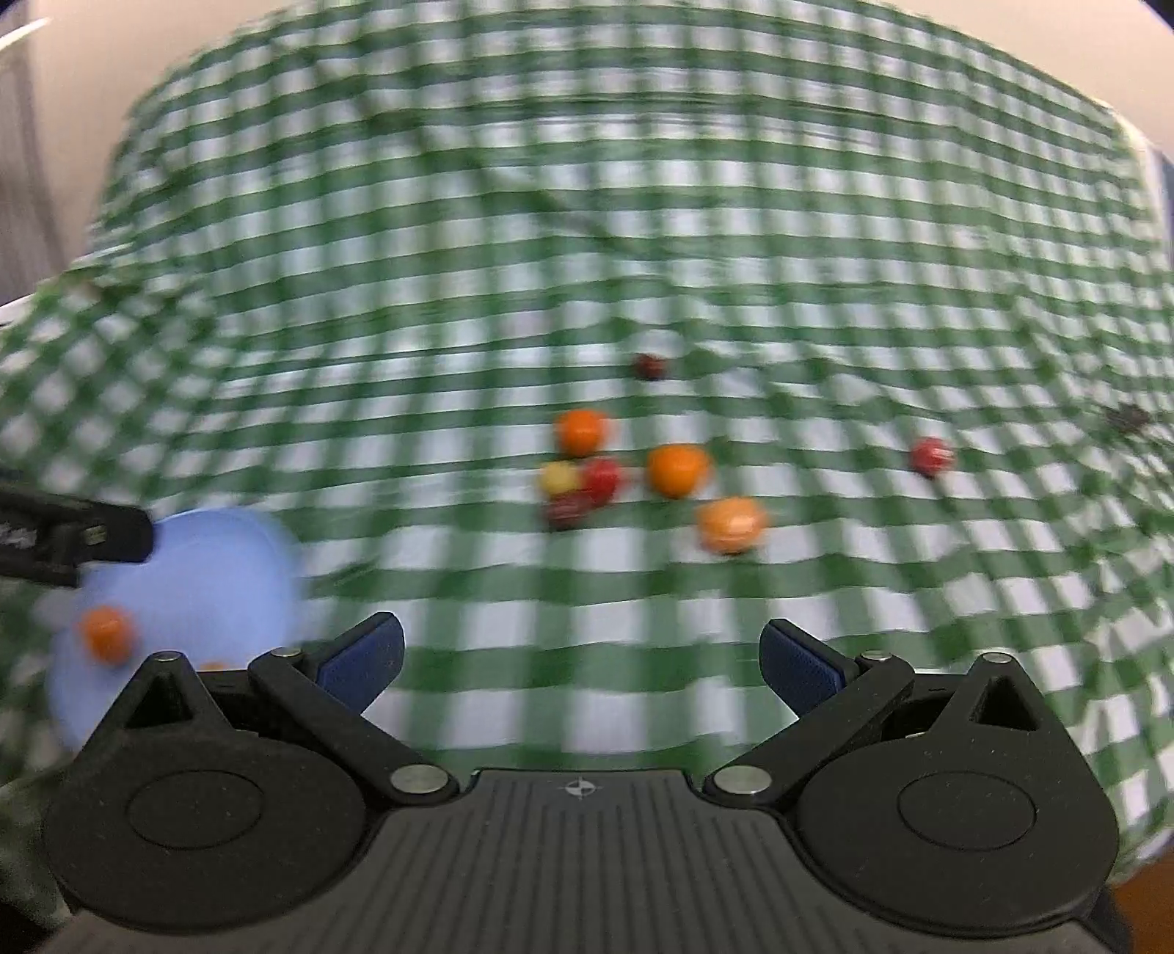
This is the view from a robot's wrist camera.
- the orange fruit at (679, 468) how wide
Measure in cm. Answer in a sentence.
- To fit around the orange fruit at (679, 468), the fingers should spread 4.0 cm.
